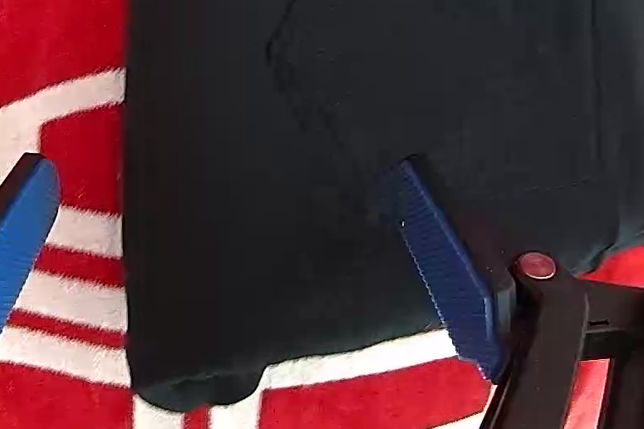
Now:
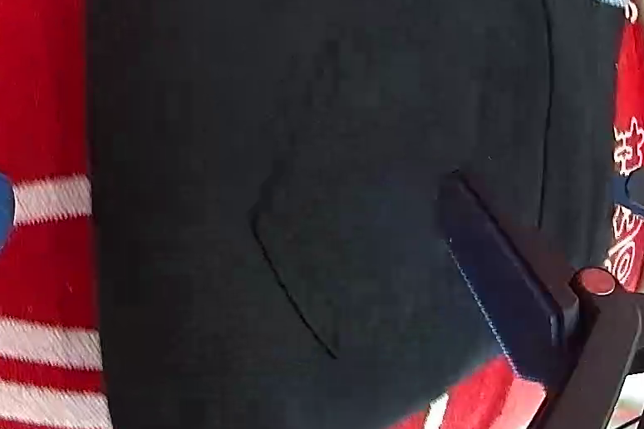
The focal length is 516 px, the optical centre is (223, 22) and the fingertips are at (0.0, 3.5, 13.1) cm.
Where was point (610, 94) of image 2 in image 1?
out of view
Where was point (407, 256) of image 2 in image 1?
[445, 132]
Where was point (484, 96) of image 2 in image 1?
out of view
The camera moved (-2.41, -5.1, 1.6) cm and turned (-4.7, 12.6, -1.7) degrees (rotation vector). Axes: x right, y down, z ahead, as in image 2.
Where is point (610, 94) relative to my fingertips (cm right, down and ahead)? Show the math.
Same point in image 1: out of view, so can't triangulate
Depth by eye: about 18.8 cm
Right of the camera: about 17.9 cm
Down from the camera: about 3.3 cm
From the fingertips = (right, down, depth) - fingertips = (17.9, 3.3, 18.8) - (0.0, 3.5, 13.1) = (17.9, -0.2, 5.7) cm
Between the fingers? no
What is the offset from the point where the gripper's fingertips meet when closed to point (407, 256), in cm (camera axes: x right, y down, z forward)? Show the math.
Same point in image 1: (445, 132)
Lens distortion: too large to triangulate
Depth by eye: about 12.7 cm
Right of the camera: about 5.1 cm
Down from the camera: about 6.5 cm
From the fingertips = (right, down, depth) - fingertips = (5.1, 6.5, 12.7) - (0.0, 3.5, 13.1) = (5.1, 3.0, -0.4) cm
Between the fingers? no
